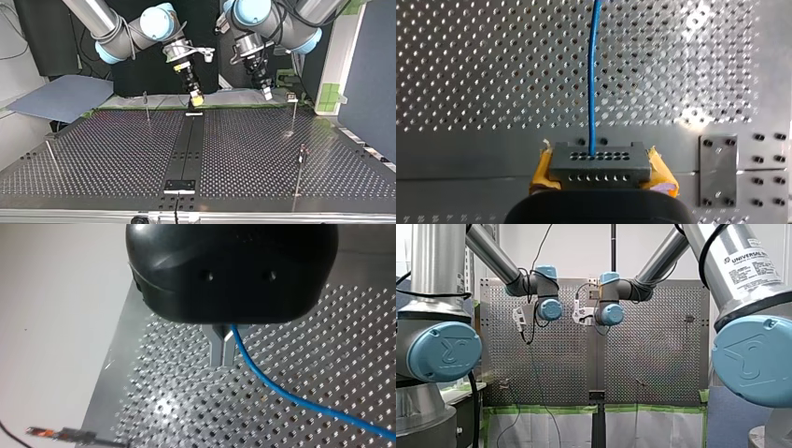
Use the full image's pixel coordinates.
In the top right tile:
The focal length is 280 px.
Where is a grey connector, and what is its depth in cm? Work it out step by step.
Location: (599, 163)
Opposite edges: (550, 165), (649, 165)
Apparent size = 649 − 550 = 99 px
Physical size ≈ 4.3 cm
Distance = focal length × physical size / apparent size = 280 × 4.3 / 99 = 12.2 cm
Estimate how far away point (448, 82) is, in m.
0.381
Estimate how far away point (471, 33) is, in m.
0.373
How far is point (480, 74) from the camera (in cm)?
37.7
